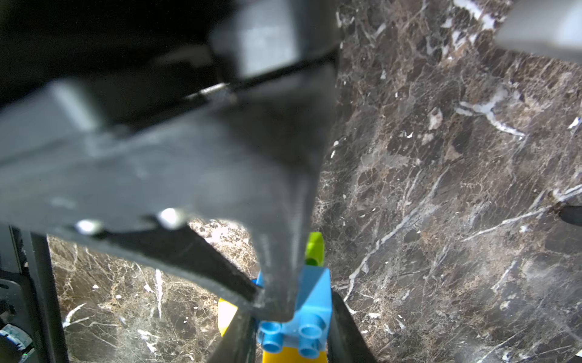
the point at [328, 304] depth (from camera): 8.0 cm.
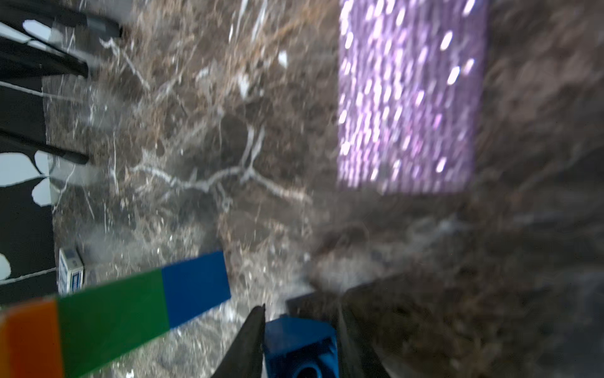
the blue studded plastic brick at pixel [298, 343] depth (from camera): 8.6 cm.
